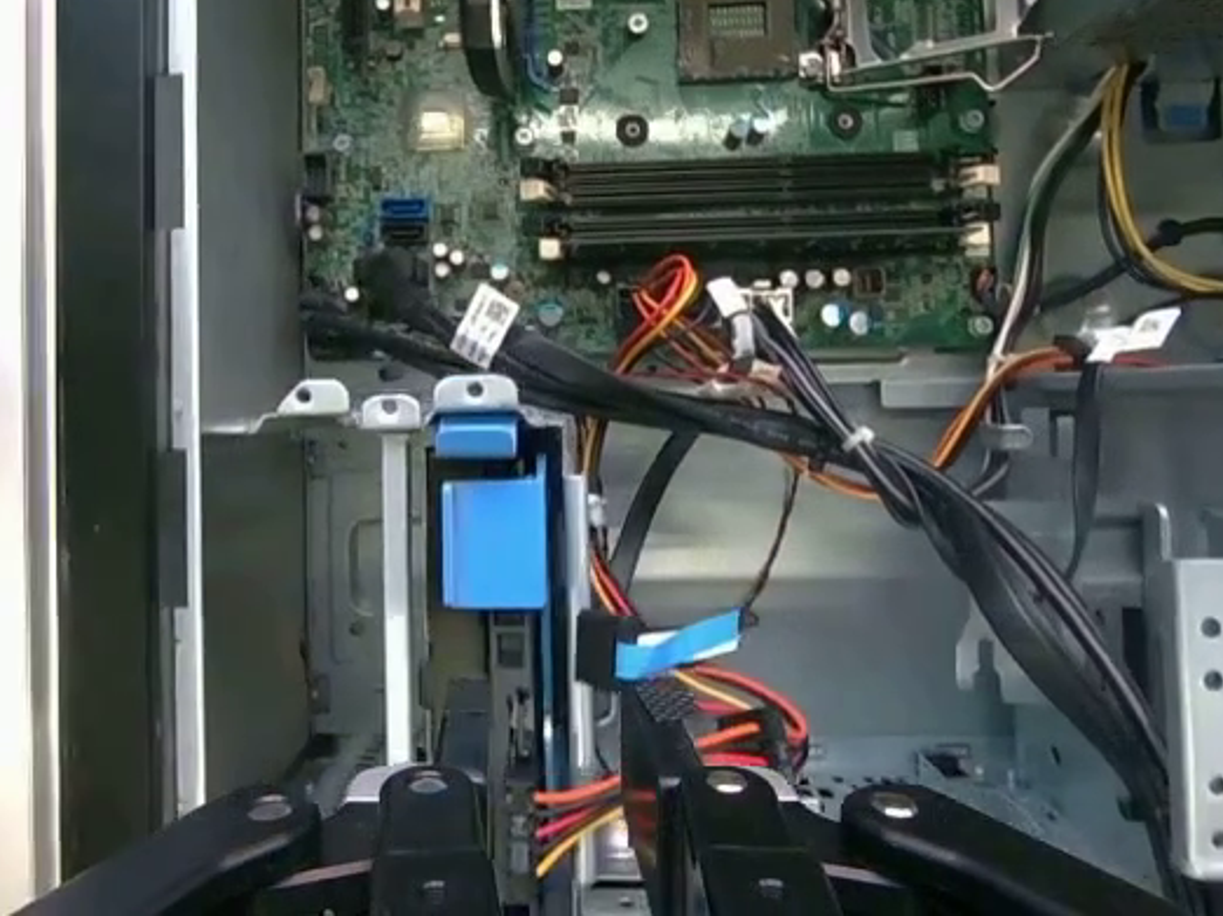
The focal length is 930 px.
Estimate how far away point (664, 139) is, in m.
0.332
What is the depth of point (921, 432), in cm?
33.1
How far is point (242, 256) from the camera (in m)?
0.268
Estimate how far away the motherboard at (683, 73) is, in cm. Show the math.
Real size ≈ 22.5 cm
Edge pixels: (305, 73), (947, 73)
Size in the image = 947 − 305 = 642 px
Depth = focal length × real size / size in the image = 930 × 22.5 / 642 = 32.6 cm
